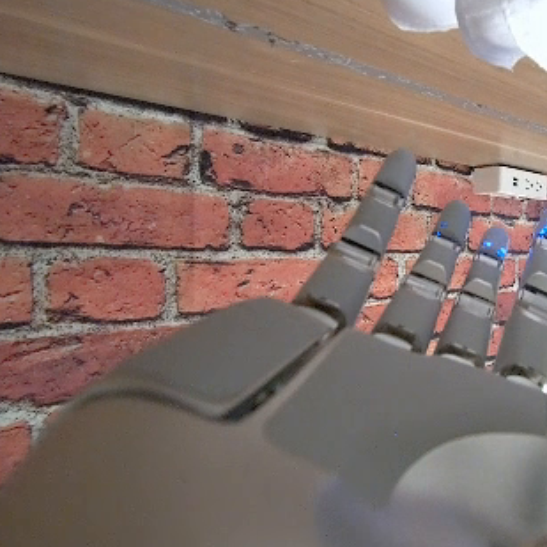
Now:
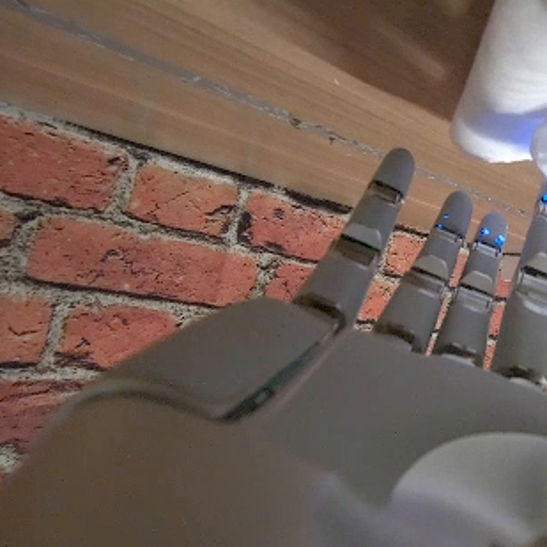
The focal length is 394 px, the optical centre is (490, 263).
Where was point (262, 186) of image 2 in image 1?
[215, 122]
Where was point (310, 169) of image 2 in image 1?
[259, 89]
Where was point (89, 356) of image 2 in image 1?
[81, 310]
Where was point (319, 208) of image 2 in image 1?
[278, 138]
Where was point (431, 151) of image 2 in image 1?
[374, 41]
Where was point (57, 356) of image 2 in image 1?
[48, 313]
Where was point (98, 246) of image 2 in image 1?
[59, 201]
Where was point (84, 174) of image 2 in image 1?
[23, 126]
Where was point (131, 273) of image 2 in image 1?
[102, 224]
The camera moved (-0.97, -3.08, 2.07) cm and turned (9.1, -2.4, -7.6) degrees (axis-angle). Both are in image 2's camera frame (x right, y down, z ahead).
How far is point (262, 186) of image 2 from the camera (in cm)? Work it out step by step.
In image 1: (215, 122)
Lens distortion: small, but non-square pixels can throw off triangulation
Depth by eye ≈ 46.6 cm
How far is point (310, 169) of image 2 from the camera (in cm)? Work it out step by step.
In image 1: (259, 89)
Lens distortion: small, but non-square pixels can throw off triangulation
Depth by eye ≈ 35.7 cm
